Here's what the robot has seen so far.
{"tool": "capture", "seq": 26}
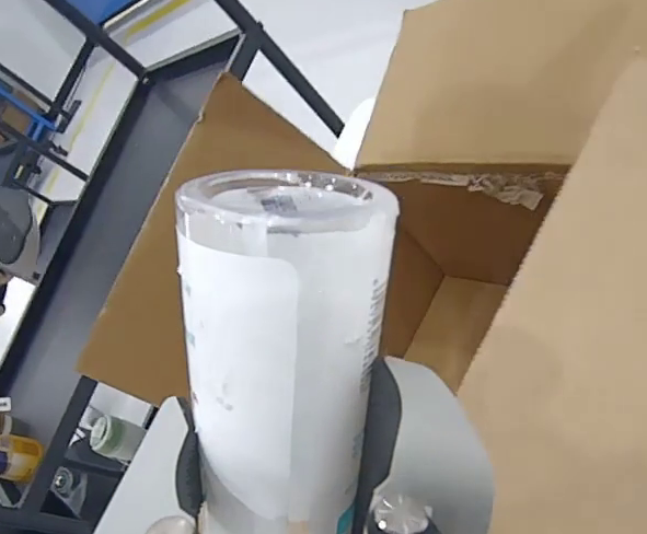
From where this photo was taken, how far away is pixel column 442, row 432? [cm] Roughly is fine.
9 centimeters
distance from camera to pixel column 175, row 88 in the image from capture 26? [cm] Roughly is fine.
94 centimeters
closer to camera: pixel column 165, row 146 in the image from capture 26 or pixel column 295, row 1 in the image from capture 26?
pixel column 165, row 146 in the image from capture 26
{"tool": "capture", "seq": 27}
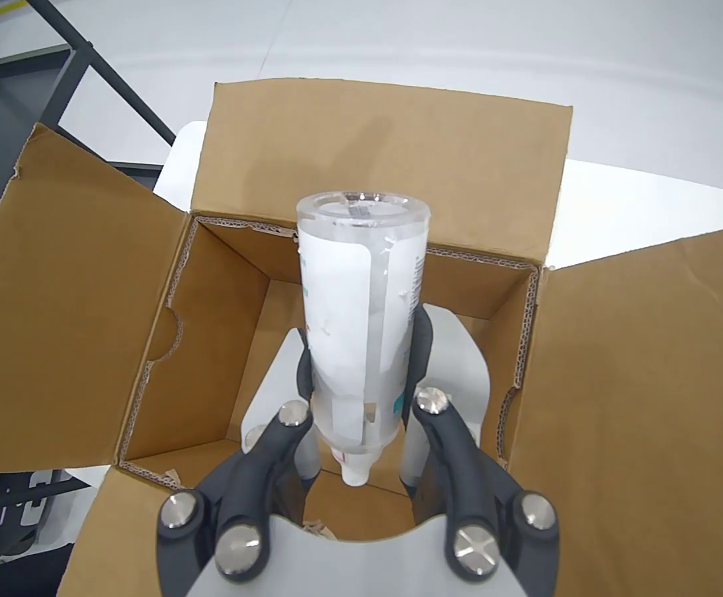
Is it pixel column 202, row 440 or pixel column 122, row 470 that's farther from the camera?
pixel column 202, row 440
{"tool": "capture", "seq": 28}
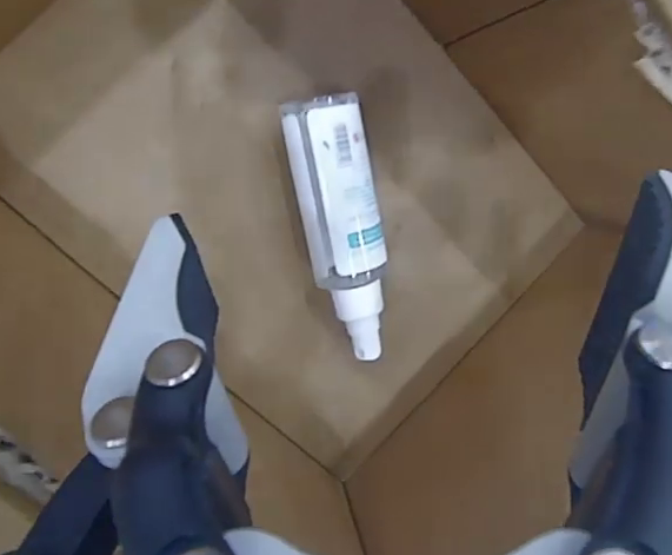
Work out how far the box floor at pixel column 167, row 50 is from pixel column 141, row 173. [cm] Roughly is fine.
6 centimeters
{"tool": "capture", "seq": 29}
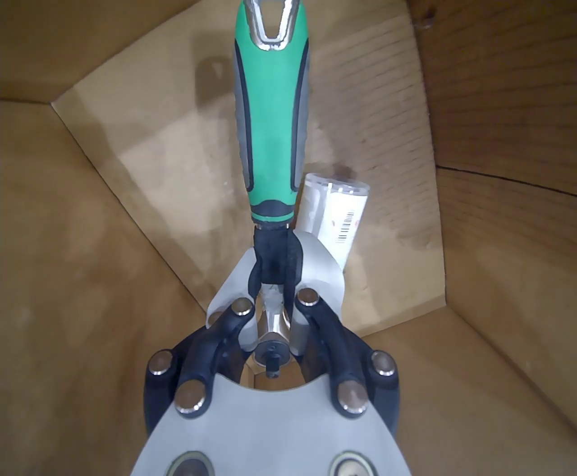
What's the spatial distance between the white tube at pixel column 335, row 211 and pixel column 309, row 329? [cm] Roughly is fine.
8 centimeters
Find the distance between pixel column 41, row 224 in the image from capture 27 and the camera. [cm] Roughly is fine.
21 centimeters
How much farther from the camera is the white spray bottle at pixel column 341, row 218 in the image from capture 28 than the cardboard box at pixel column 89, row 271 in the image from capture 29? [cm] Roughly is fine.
17 centimeters
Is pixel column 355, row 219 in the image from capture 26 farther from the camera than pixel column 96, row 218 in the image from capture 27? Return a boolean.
false
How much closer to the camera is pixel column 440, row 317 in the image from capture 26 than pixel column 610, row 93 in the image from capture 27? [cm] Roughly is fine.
65 centimeters
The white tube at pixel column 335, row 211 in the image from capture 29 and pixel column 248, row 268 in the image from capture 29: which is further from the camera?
the white tube at pixel column 335, row 211 in the image from capture 29
